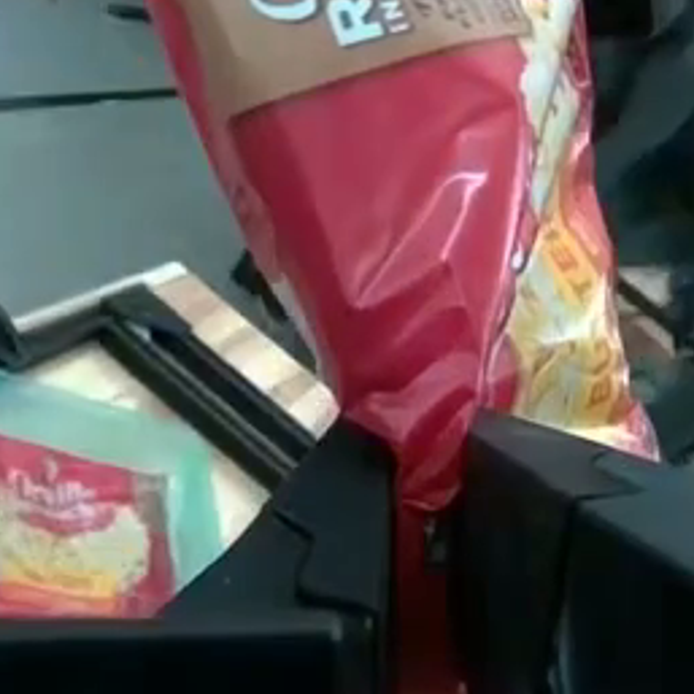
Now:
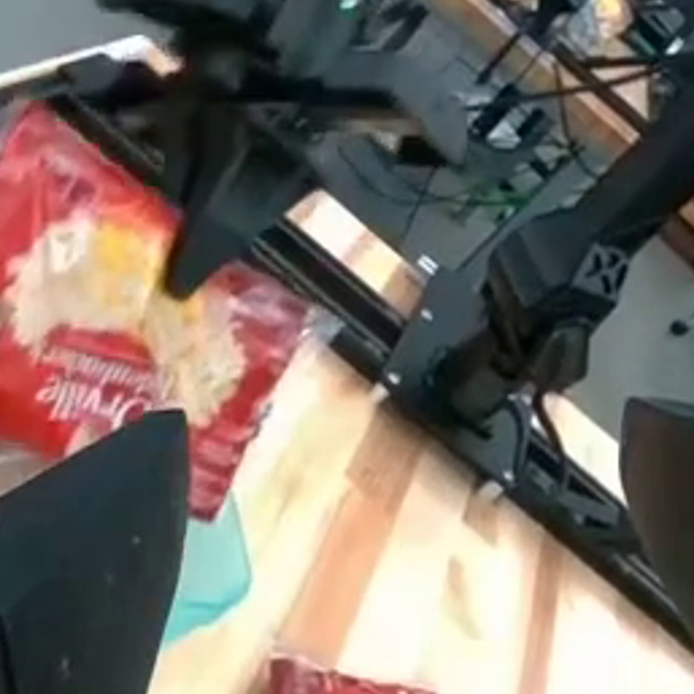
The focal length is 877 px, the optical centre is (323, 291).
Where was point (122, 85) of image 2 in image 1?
[160, 316]
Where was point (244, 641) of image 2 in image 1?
out of view
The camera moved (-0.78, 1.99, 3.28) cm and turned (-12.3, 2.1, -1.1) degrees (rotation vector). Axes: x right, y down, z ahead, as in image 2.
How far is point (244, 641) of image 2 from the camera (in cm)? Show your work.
In image 1: out of view, so can't triangulate
Estimated depth ≈ 43.4 cm
